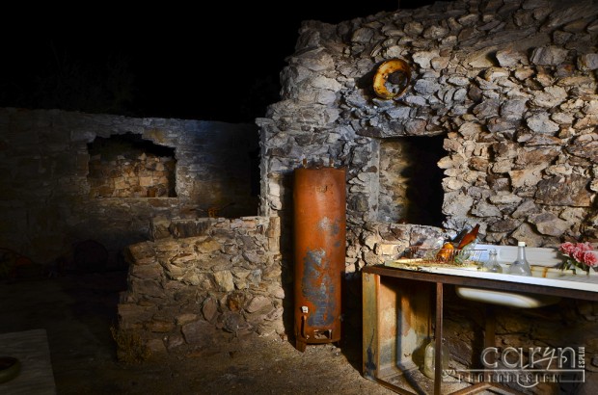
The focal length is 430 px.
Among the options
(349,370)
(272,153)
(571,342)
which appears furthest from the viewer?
(272,153)

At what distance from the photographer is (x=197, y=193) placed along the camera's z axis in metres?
8.71

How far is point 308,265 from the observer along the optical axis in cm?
462

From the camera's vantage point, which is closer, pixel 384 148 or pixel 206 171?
pixel 384 148

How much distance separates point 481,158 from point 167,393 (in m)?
3.62

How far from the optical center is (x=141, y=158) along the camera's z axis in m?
9.29

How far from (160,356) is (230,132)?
5294mm

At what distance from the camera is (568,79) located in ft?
12.0

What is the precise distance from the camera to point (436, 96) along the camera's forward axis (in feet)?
14.4

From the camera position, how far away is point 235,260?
5.00 m

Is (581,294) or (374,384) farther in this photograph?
(374,384)

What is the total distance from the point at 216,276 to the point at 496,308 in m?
2.91

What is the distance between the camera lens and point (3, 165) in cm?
730

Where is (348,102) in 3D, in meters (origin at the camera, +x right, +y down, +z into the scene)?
(0.58, -1.11, 5.03)

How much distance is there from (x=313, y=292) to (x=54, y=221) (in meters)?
5.46

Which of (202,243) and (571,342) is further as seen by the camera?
(202,243)

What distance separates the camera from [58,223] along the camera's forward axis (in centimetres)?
767

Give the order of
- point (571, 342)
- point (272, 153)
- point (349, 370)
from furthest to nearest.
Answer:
point (272, 153) > point (349, 370) > point (571, 342)

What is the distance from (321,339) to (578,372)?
2.32 metres

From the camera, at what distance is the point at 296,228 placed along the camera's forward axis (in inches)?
185

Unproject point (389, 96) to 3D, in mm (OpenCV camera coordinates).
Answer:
(984, -1100, 4707)

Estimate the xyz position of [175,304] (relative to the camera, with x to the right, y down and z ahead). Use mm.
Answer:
(-1357, 1178, 4723)

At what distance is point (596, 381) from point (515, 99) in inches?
95.2
